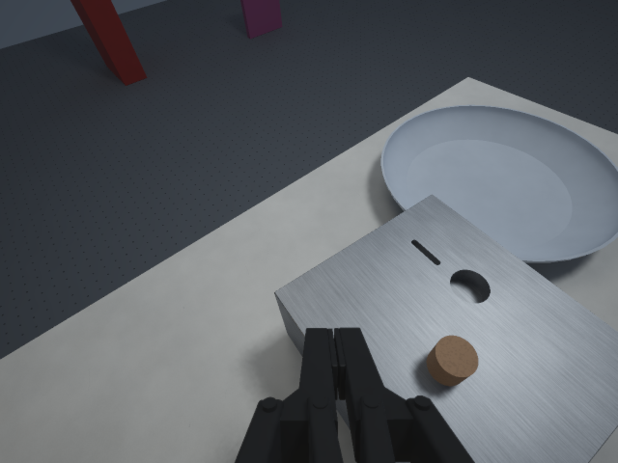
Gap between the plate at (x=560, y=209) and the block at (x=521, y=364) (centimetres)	0.7 centimeters
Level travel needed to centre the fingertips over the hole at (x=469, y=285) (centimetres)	10.1 centimeters
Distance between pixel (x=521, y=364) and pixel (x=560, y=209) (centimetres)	23.5 centimeters
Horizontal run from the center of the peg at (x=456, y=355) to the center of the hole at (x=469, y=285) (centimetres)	5.5 centimeters
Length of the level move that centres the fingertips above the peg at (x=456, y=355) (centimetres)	6.2 centimeters
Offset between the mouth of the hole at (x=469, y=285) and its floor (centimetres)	1.3 centimeters
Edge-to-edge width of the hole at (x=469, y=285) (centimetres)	2.4 centimeters
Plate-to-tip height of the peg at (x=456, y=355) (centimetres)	1.9 centimeters
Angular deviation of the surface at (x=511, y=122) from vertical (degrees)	44°
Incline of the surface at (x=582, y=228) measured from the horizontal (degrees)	34°
